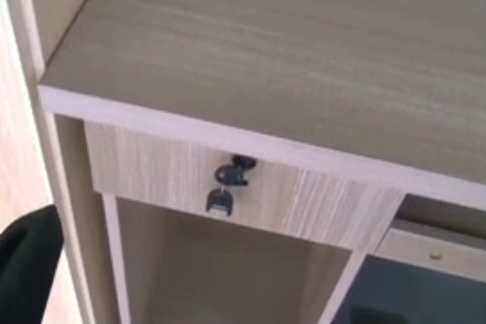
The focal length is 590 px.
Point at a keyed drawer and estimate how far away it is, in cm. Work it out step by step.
Position in the image: (301, 203)
Edge pixels: (91, 154), (389, 220)
Size in the image = sqrt((389 - 91)^2 + (220 - 154)^2) = 305 px
Physical size ≈ 28.9 cm
Depth = focal length * physical size / size in the image = 590 * 28.9 / 305 = 55.9 cm
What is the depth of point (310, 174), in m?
0.51
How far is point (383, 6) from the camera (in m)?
0.58
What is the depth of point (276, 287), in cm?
114.2
